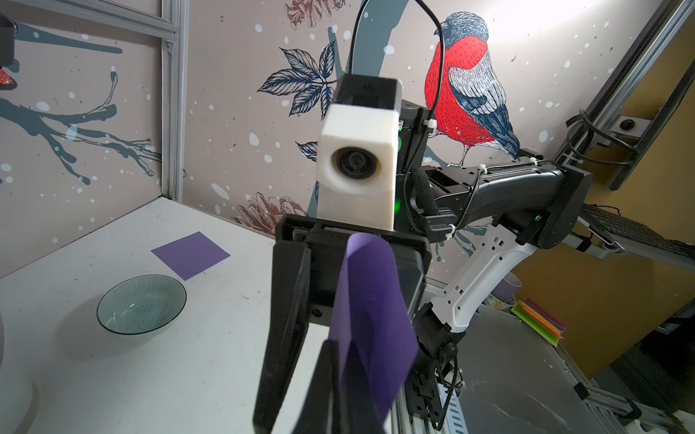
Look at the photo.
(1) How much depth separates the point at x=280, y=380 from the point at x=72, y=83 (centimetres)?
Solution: 36.4 centimeters, approximately.
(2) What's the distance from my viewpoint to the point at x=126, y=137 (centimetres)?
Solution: It's about 61.7 centimeters away.
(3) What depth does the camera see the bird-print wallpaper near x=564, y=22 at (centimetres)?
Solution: That's 53.0 centimeters.
